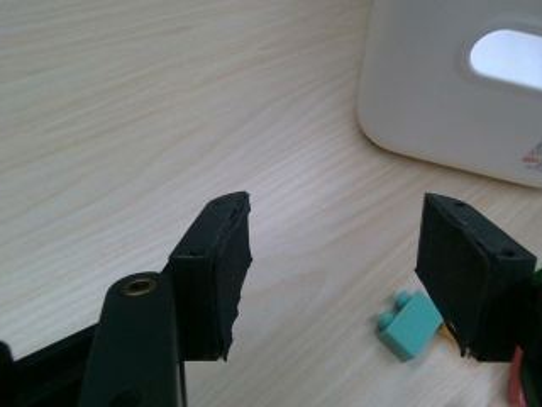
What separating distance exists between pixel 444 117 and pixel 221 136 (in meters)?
0.149

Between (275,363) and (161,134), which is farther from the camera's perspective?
(161,134)

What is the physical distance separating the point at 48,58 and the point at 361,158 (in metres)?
0.253

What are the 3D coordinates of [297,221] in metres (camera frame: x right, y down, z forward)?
(0.017, 0.011, 0.231)

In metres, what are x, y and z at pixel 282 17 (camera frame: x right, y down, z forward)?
(0.011, -0.177, 0.349)

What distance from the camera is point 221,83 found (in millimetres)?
295

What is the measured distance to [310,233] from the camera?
0.227m

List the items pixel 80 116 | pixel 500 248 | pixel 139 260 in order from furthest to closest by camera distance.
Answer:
pixel 80 116 → pixel 139 260 → pixel 500 248

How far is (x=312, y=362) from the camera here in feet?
0.613

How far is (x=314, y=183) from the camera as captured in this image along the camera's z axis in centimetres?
24.5

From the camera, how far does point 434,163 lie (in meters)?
0.262

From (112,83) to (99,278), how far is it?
0.513 ft

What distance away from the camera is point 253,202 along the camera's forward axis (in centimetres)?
23.6

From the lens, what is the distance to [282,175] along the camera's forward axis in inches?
9.72

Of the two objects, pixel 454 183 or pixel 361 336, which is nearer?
pixel 361 336

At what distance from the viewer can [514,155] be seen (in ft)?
0.725

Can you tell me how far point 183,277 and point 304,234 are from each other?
0.515ft

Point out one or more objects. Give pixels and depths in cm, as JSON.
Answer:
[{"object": "pale teal brick", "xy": [407, 321], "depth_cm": 18.4}]
